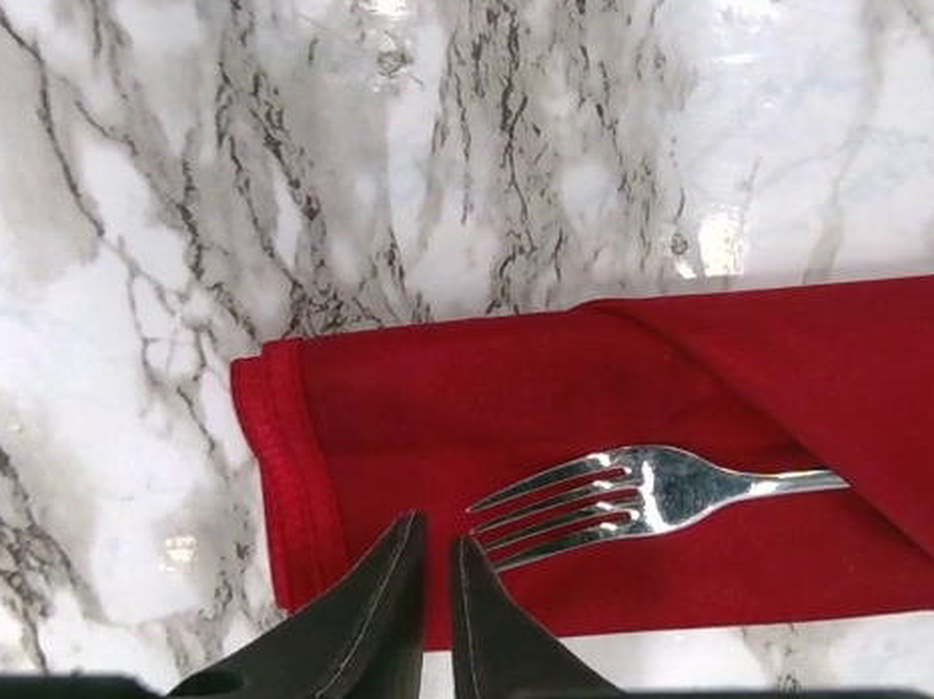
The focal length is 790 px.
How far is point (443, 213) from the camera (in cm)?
16.6
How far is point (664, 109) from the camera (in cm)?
15.8
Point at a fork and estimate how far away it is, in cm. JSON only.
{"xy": [640, 489], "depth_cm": 18.1}
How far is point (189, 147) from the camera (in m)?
0.161
